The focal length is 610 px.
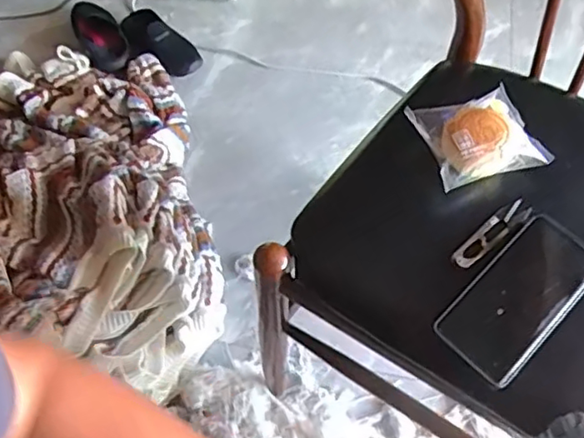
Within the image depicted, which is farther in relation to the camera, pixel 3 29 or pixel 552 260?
pixel 3 29

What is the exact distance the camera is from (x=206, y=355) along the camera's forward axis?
924 mm

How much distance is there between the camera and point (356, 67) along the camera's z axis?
50.49 inches

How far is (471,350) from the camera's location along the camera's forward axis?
510 millimetres

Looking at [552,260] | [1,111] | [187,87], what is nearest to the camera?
[552,260]

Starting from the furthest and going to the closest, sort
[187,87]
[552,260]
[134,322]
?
[187,87] > [134,322] > [552,260]

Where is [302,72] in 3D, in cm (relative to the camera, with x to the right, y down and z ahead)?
(2.2, -30.3, 125.9)

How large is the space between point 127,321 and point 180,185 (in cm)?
29.0

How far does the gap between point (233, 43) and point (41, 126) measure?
440mm

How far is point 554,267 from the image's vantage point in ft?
1.772

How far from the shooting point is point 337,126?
3.781 ft

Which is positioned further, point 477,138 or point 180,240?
point 180,240

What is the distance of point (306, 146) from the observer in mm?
1136

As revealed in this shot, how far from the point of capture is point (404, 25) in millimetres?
1284

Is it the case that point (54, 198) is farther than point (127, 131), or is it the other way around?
point (127, 131)

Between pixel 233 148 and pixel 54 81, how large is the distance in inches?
14.14

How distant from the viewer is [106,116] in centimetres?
109.3

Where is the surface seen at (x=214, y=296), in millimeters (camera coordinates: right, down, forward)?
(-119, 119, 938)

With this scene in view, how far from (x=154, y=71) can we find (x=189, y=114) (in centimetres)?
10.5

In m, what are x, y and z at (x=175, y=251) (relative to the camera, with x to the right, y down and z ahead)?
(-0.171, 0.047, 0.890)

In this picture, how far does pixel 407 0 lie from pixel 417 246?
2.928 feet

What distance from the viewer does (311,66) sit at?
4.214 ft

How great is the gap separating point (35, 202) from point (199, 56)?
466 millimetres
